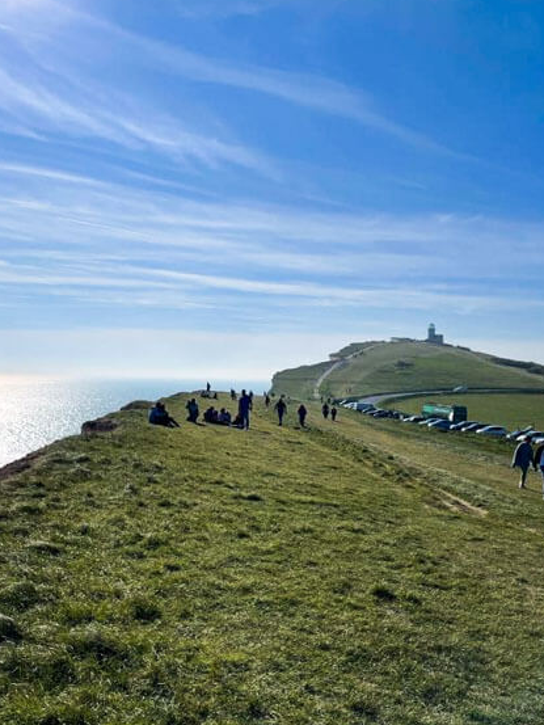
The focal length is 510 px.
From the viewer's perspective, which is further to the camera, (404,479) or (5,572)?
(404,479)

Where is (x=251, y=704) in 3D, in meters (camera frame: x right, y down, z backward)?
(-0.27, 4.46, -6.56)

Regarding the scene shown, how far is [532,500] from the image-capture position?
23086 mm

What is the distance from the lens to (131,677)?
269 inches

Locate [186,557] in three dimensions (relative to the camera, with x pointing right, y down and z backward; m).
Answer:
(-1.92, 4.44, -11.41)

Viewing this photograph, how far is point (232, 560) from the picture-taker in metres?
11.6

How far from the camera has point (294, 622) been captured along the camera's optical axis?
8883mm

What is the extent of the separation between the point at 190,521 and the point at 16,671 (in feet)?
25.5

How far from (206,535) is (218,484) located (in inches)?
239

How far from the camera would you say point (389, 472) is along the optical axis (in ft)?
91.9

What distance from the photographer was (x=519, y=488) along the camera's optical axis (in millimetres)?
26419

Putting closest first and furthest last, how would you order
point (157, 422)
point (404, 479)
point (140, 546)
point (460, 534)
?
point (140, 546), point (460, 534), point (404, 479), point (157, 422)

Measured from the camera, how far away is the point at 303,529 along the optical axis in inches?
571

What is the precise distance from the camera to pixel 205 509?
611 inches

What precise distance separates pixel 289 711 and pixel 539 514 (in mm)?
16988

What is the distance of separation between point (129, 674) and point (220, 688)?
1.27 meters

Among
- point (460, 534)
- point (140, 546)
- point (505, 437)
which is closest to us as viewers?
point (140, 546)

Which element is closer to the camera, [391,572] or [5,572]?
[5,572]

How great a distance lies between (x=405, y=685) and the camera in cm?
744

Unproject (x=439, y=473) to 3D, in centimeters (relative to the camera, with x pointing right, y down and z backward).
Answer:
(927, 627, -2815)

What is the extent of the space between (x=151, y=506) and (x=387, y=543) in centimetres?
688

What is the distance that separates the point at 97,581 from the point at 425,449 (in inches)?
1583

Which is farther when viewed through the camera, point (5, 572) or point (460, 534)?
point (460, 534)
